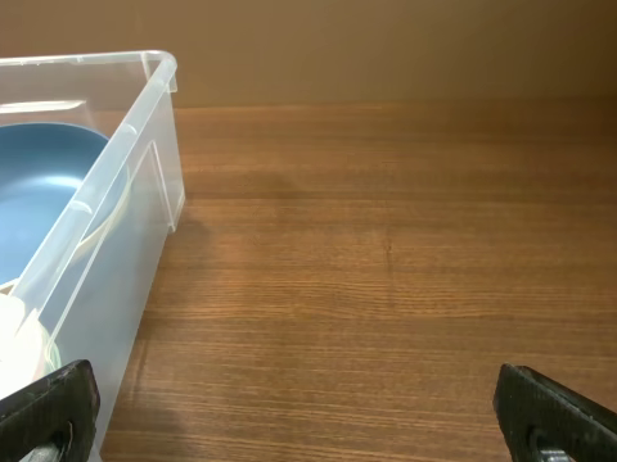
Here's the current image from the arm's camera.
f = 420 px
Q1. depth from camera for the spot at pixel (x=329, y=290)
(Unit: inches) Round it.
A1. 13 in

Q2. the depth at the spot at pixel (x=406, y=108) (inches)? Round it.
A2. 23 in

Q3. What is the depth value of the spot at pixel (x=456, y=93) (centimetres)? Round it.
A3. 59 cm

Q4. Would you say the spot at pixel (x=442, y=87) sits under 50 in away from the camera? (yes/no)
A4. yes

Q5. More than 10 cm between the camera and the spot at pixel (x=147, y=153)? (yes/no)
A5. yes

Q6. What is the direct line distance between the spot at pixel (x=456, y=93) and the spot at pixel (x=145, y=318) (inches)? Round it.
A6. 20 in

